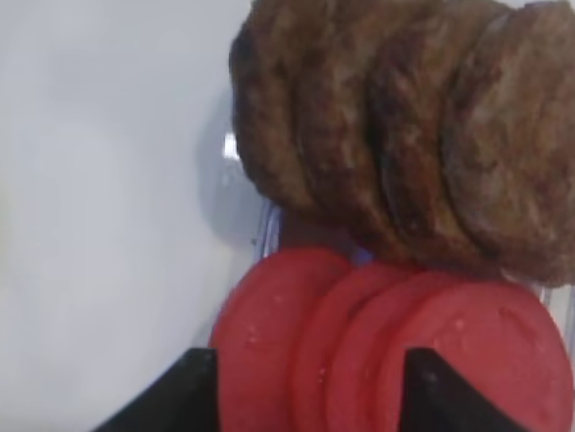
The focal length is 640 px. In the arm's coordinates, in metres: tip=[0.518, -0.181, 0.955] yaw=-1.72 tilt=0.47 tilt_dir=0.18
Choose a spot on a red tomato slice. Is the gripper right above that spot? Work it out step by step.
Red tomato slice: at (265, 314)
Spot straight below the gripper: (349, 359)
Error right in the image ~ -0.024 m
Error up in the image ~ 0.015 m
Image right, in the arm's axes = (cos(yaw), sin(yaw)) = (cos(-1.72), sin(-1.72)) = (-0.149, -0.989)
Image up, in the arm's axes = (-sin(yaw), cos(yaw)) = (0.989, -0.149)
Move = error right * image right + error up * image up = -0.024 * (-0.149, -0.989) + 0.015 * (0.989, -0.149) = (0.018, 0.022) m
New position = tip + move = (0.518, -0.181) + (0.018, 0.022) = (0.536, -0.159) m
Length of the move = sqrt(0.018**2 + 0.022**2) = 0.028 m
Lined up (within 0.02 m)? 0.028 >= 0.02, so no
